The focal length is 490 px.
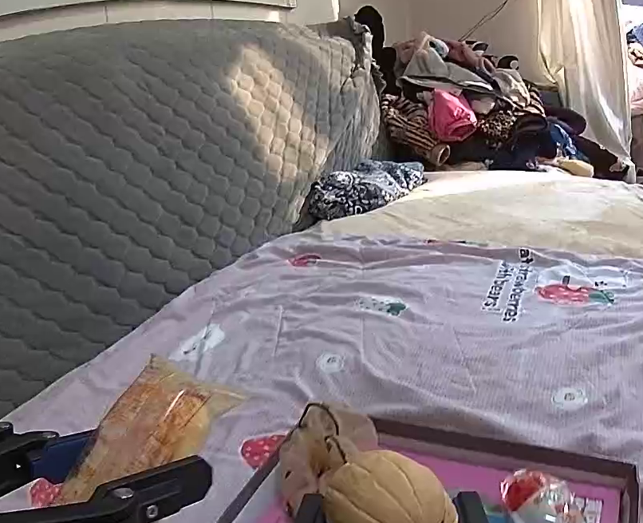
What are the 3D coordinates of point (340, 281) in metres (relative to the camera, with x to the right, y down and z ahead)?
(0.030, 0.032, 0.781)

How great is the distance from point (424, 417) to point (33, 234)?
66.7 cm

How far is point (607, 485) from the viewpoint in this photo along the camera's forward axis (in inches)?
12.46

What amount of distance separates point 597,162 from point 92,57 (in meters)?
1.869

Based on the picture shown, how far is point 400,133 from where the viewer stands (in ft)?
5.613

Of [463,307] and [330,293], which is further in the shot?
[330,293]

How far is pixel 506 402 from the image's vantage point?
1.455 ft

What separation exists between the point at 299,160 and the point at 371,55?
66.2 centimetres

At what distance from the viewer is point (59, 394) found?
59.1 cm

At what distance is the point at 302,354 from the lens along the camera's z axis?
0.598 metres

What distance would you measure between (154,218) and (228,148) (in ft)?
0.907

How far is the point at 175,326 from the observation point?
0.733m

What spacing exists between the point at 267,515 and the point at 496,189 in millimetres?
1172

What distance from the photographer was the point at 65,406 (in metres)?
0.569

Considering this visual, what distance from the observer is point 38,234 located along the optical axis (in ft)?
2.360

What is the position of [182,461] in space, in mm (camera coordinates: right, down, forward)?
(-56, 74, 174)

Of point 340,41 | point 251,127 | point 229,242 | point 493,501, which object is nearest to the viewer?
point 493,501

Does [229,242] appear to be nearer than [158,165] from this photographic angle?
No

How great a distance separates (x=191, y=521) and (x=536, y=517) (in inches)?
11.53

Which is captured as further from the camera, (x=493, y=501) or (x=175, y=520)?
(x=175, y=520)

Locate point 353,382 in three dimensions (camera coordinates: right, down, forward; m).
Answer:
(0.035, 0.132, 0.525)

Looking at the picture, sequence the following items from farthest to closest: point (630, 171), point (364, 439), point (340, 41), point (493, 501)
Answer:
point (630, 171), point (340, 41), point (364, 439), point (493, 501)

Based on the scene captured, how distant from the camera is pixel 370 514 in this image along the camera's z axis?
96 millimetres
